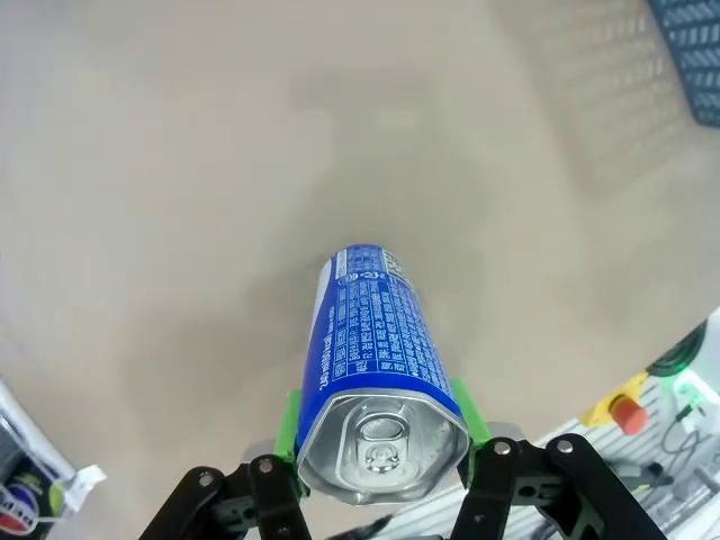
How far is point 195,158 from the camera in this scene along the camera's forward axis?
216 mm

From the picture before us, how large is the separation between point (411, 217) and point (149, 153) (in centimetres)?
16.5

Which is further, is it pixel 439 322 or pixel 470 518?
pixel 439 322

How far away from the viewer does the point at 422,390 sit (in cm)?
10.9

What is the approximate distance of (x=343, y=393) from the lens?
4.25 inches

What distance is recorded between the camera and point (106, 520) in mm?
306

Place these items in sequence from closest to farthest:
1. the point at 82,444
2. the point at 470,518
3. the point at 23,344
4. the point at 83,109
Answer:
the point at 470,518 → the point at 83,109 → the point at 23,344 → the point at 82,444

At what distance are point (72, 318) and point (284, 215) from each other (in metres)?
0.17

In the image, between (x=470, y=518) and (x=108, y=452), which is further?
(x=108, y=452)

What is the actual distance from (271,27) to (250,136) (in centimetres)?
6.7

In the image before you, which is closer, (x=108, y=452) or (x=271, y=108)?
(x=271, y=108)

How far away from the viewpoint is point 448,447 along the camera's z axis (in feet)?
0.38

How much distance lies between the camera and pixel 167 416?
0.885 ft

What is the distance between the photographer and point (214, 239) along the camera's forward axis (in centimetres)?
23.3

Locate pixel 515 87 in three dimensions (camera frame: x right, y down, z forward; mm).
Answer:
(92, -128, 221)

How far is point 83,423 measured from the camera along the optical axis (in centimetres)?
26.6

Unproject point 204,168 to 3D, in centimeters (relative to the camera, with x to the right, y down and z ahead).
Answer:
(-9.6, -7.3, 21.9)

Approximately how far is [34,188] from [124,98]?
0.305ft

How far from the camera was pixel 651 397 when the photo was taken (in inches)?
19.47

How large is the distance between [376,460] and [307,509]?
0.24m

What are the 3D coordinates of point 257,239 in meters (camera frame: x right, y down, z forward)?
(-0.066, -0.031, 0.236)

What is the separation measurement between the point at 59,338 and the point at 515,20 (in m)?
0.39

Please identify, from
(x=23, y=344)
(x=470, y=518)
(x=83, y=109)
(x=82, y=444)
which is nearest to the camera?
(x=470, y=518)
